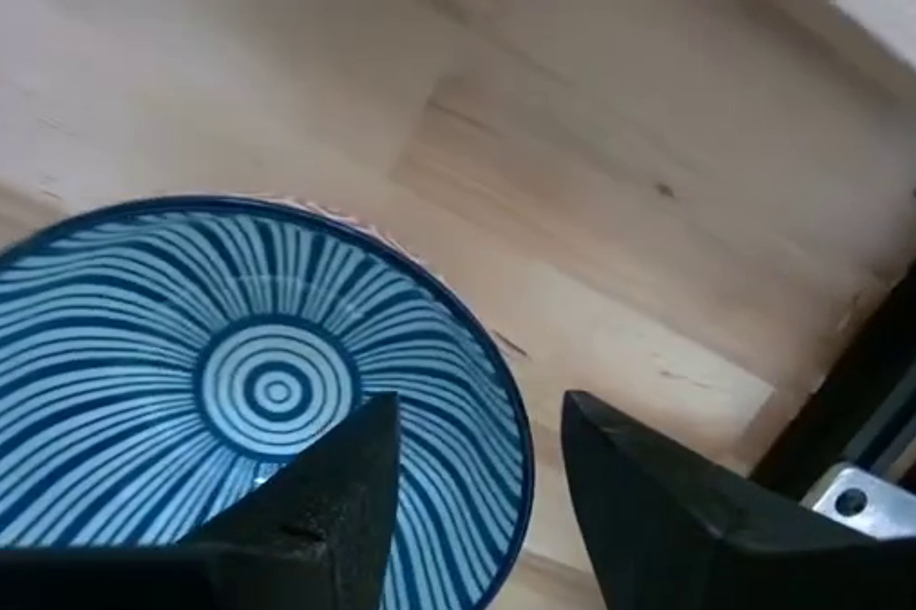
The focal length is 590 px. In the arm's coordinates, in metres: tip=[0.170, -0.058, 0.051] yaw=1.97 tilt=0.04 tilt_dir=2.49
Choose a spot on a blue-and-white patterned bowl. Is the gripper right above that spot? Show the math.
Blue-and-white patterned bowl: pixel (207, 426)
Where the gripper would land: (477, 370)
Error right in the picture ≈ -0.071 m
Error up in the picture ≈ -0.023 m
Picture right, in the arm's axes = (cos(yaw), sin(yaw)) = (cos(1.97), sin(1.97)) = (-0.389, 0.921)
Picture up, in the arm's axes = (-sin(yaw), cos(yaw)) = (-0.921, -0.389)
Move = error right × picture right + error up × picture up = -0.071 × (-0.389, 0.921) + (-0.023) × (-0.921, -0.389) = (0.049, -0.056) m
New position = tip + move = (0.170, -0.058) + (0.049, -0.056) = (0.219, -0.114) m
Distance to move = √(0.049² + (-0.056)²) = 0.074 m
Lined up (within 0.02 m)? 0.074 ≥ 0.02, so no
